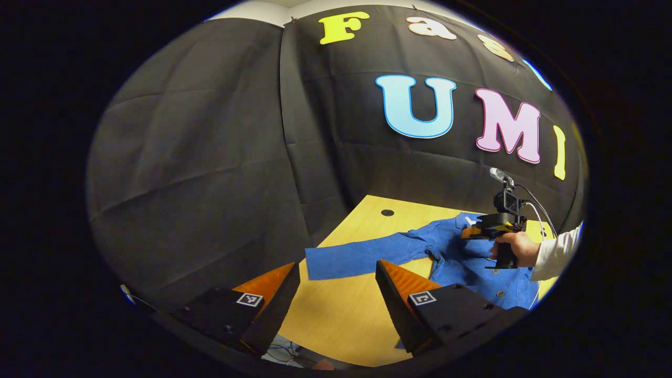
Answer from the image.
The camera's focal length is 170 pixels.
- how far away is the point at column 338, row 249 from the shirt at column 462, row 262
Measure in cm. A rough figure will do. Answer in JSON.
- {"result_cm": 38}
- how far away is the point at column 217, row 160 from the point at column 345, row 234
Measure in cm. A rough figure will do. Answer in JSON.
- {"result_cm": 60}
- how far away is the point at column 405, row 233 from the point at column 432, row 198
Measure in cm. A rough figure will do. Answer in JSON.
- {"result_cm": 31}
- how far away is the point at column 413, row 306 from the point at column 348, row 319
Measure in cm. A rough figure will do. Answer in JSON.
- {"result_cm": 30}
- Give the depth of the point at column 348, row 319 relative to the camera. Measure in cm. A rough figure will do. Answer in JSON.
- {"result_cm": 25}
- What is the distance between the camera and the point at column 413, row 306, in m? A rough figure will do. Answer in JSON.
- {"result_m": 0.06}
